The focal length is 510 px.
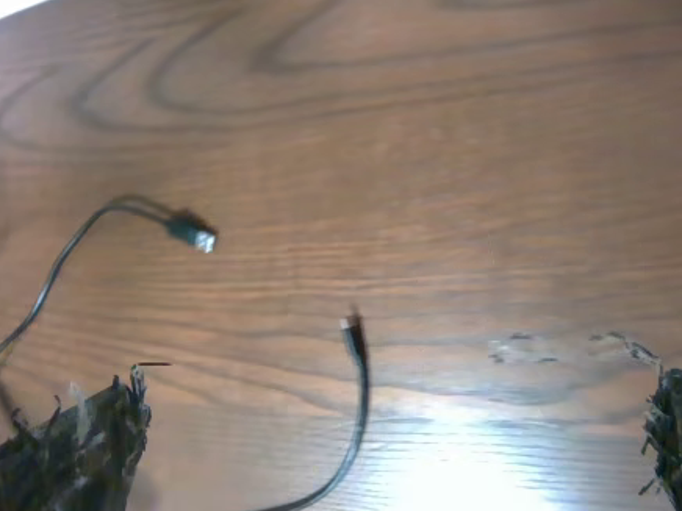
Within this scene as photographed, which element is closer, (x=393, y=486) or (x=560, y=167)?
(x=560, y=167)

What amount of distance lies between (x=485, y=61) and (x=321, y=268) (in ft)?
0.54

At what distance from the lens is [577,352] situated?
0.27 metres

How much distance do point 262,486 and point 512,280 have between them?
22.6 cm

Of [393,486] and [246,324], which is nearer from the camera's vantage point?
[393,486]

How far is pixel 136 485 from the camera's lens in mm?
418

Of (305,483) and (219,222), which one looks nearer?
(305,483)

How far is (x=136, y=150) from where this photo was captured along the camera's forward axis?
0.42m

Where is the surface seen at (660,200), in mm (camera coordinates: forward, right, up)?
(248, 165, 28)

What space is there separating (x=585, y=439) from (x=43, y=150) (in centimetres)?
48.9

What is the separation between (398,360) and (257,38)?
9.68 inches

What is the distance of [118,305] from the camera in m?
0.43

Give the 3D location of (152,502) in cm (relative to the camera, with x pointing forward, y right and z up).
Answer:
(41.0, -14.5, -19.2)

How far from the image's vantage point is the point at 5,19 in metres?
0.50

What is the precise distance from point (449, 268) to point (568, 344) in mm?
79

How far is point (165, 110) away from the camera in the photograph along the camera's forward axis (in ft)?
1.33

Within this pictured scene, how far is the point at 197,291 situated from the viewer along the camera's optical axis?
1.279 feet

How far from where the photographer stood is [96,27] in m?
0.44

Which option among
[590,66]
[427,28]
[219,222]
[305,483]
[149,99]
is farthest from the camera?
[149,99]

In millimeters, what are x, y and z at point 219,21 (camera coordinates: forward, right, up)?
(382, -89, 175)

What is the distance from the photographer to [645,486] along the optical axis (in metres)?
0.25

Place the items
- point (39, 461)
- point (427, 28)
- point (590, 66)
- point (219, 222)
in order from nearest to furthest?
point (39, 461), point (590, 66), point (427, 28), point (219, 222)

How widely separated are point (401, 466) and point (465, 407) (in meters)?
0.06
